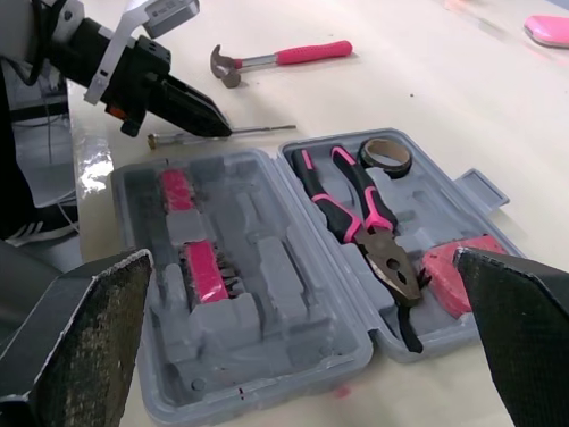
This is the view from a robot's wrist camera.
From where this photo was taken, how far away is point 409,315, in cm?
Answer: 25.9
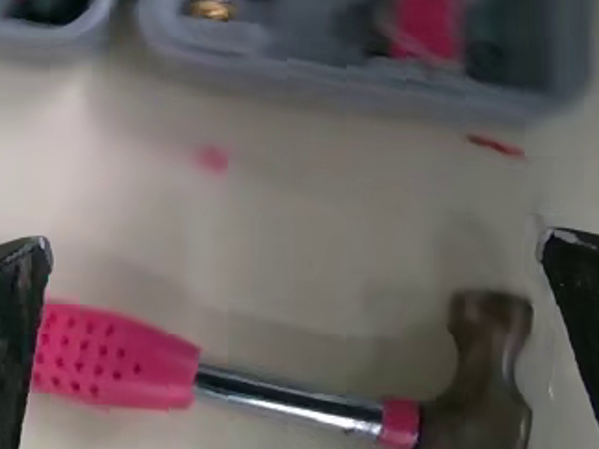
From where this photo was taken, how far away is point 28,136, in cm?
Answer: 17.9
